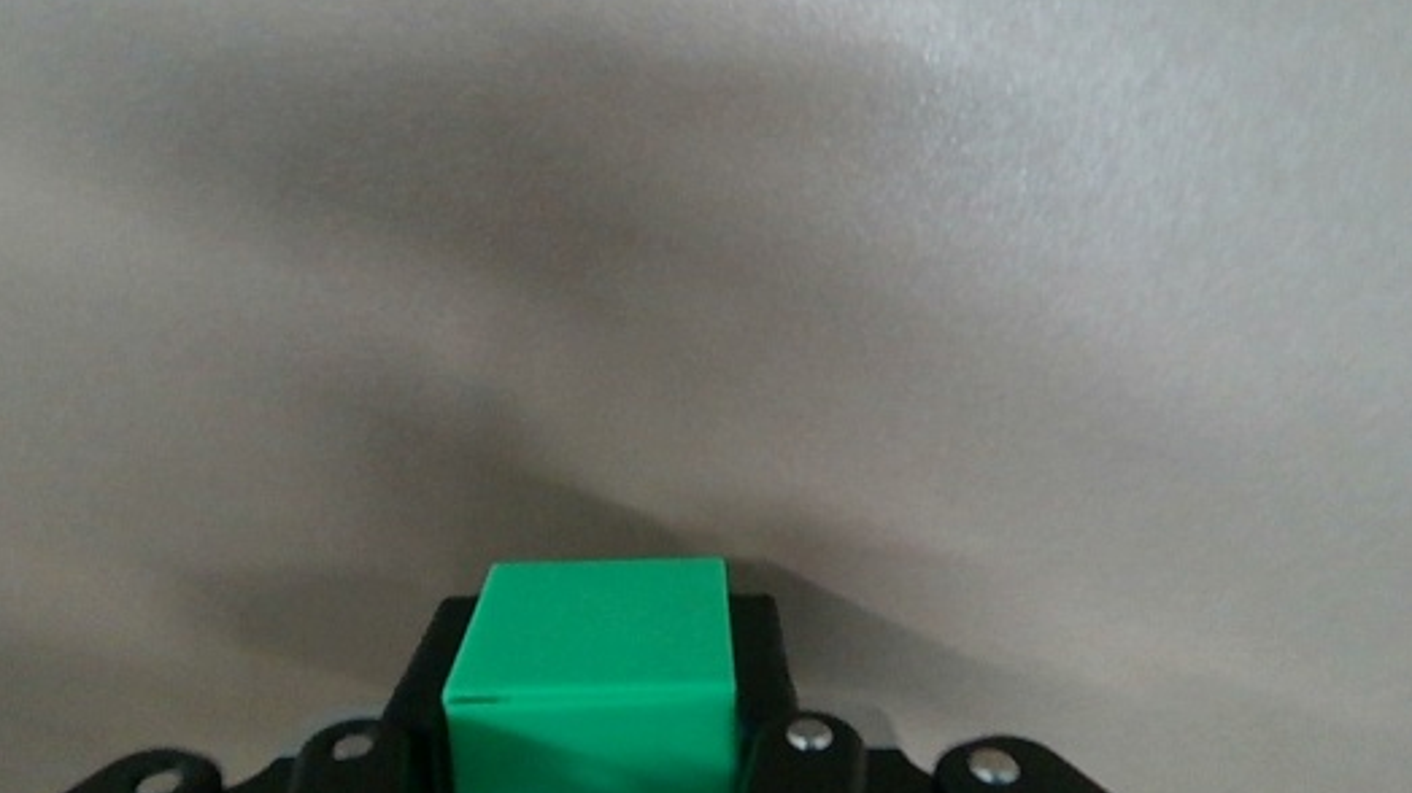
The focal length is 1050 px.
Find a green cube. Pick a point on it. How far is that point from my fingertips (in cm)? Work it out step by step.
Where the fingertips would meet: pixel (607, 651), depth: about 16.4 cm
Green cube: pixel (589, 699), depth: about 11.6 cm
Forward = object depth - fingertip depth = 11.6 - 16.4 = -4.8 cm
Right of the fingertips: about 0.1 cm
Down from the fingertips: about -1.2 cm
Distance = sqrt(forward^2 + right^2 + down^2) = sqrt((-4.8)^2 + 0.1^2 + (-1.2)^2) = 4.9 cm
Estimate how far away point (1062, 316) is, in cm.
15.0
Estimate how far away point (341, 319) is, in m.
0.16
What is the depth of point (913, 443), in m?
0.15
